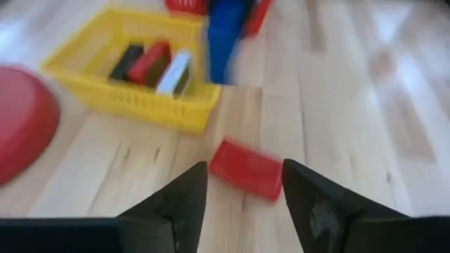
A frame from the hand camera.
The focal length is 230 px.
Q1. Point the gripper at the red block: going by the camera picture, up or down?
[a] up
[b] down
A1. [b]

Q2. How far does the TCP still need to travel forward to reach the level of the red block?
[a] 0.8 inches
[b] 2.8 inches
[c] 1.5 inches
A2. [b]

